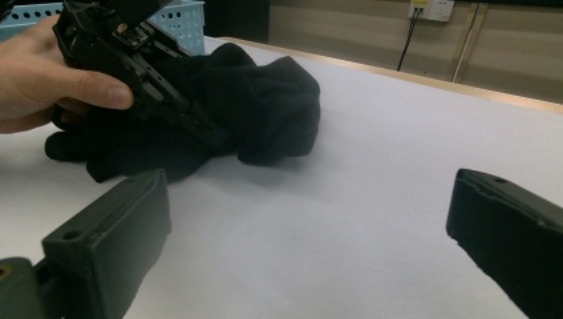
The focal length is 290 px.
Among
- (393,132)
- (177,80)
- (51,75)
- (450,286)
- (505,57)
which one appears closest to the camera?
(450,286)

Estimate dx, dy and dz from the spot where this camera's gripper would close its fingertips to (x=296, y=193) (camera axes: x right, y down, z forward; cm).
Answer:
(0.3, 1.7, 10.5)

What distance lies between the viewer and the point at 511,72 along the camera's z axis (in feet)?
4.020

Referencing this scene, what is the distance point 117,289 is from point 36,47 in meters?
0.222

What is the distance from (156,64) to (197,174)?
0.311ft

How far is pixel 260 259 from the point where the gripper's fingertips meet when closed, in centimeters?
7.9

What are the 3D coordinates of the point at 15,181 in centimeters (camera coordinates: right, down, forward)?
(-20.7, 1.7, 22.3)

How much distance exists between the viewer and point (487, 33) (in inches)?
47.50

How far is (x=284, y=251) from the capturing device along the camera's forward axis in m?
0.174

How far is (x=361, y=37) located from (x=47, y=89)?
1.528 metres

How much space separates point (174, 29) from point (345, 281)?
0.448 m

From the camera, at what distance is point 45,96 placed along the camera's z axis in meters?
0.199

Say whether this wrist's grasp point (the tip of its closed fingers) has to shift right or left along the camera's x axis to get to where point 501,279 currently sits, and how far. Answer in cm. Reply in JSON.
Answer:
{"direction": "right", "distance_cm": 4.7}

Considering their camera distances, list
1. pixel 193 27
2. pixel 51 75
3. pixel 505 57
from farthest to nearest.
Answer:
1. pixel 505 57
2. pixel 193 27
3. pixel 51 75

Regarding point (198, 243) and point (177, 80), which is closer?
point (198, 243)

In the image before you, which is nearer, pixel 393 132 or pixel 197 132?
pixel 197 132

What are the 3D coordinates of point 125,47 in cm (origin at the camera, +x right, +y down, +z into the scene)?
(-11.1, -8.1, 20.5)

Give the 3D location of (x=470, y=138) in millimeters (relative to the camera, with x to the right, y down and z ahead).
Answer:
(190, -21, 285)

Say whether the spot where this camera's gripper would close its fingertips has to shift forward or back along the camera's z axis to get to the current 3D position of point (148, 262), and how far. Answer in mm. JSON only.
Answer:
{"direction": "back", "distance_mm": 33}

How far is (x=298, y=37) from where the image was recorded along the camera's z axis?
167.3cm

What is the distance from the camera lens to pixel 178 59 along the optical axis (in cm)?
23.3

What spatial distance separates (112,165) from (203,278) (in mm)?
131

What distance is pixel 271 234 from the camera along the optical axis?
18.5cm

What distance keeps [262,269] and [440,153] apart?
199 mm

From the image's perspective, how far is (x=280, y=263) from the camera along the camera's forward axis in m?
0.168

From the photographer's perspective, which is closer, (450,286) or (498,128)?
(450,286)

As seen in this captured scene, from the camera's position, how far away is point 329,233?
0.612ft
